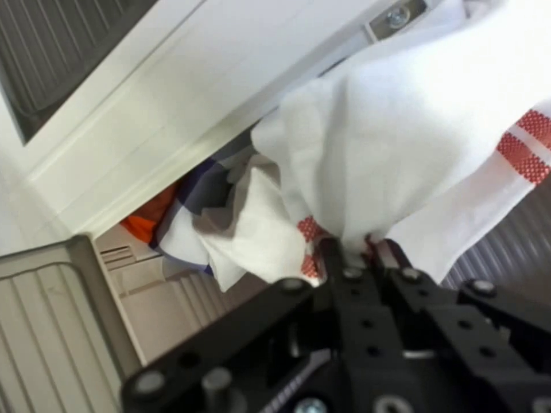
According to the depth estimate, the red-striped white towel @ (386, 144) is 5.6 in from the camera.
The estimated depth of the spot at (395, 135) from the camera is 5.5 in.
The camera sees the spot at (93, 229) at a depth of 9.0 in.
